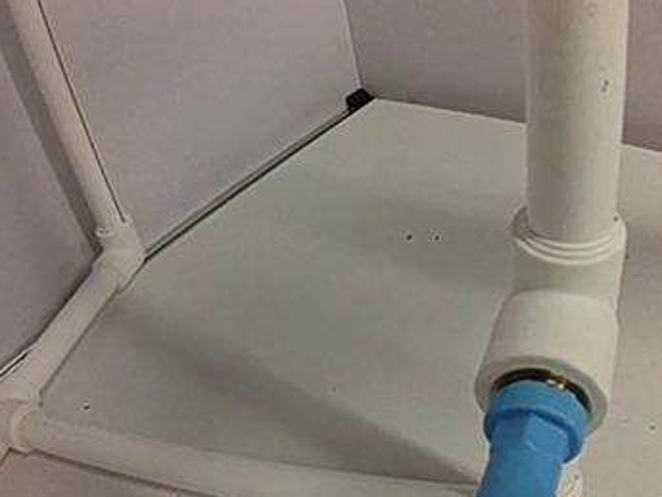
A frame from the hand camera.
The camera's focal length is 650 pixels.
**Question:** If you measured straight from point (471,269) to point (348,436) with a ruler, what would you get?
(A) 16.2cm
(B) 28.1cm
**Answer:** (A) 16.2cm

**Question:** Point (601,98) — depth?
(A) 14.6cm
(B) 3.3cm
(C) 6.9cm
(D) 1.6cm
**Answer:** (A) 14.6cm

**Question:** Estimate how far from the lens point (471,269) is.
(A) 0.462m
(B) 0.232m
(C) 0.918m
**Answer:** (A) 0.462m

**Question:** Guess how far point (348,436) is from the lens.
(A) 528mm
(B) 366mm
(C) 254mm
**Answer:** (B) 366mm

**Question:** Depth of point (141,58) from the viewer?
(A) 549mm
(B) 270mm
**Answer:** (A) 549mm

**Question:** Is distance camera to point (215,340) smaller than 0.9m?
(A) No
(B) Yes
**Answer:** (B) Yes

